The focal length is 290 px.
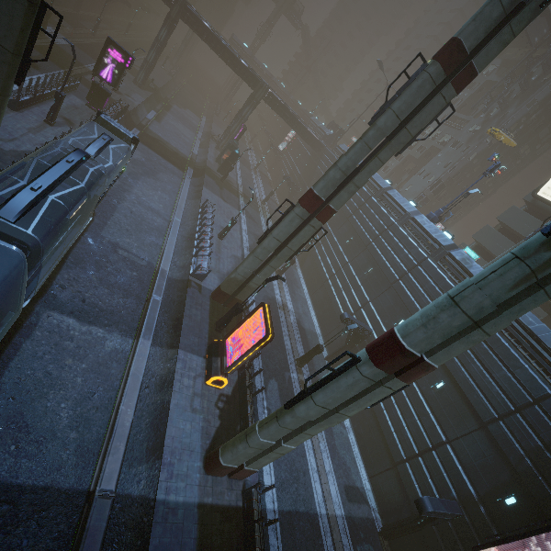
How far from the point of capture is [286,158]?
60.0 m

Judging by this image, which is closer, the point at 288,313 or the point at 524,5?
the point at 524,5

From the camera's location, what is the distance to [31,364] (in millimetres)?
11848

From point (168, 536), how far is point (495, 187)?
62.7 m

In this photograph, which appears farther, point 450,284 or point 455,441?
point 450,284

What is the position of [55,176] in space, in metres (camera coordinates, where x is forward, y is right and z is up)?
(10.71, -8.03, 3.60)

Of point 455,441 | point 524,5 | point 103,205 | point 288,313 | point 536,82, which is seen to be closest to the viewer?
point 524,5

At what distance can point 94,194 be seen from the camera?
1550 cm

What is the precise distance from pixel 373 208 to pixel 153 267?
76.8ft

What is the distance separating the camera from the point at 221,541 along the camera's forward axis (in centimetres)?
1133

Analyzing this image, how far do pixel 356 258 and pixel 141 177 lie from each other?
22.5m

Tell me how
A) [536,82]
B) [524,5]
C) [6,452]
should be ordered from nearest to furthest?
[6,452], [524,5], [536,82]

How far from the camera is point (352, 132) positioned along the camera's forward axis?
76187mm

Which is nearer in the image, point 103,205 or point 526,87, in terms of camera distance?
point 103,205

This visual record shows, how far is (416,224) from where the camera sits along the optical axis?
27.2 meters

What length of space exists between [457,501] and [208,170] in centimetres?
3876

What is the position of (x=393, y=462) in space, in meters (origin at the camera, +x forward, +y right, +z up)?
(19.06, 7.66, -12.14)

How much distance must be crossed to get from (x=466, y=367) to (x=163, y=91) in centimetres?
5942

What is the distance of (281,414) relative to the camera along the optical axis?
1080cm

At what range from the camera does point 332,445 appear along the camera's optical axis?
19.4 metres

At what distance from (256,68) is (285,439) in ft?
262

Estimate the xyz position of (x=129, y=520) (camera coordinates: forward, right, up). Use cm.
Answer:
(1045, -523, -874)

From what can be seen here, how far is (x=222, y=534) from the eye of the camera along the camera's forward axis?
11.5 m
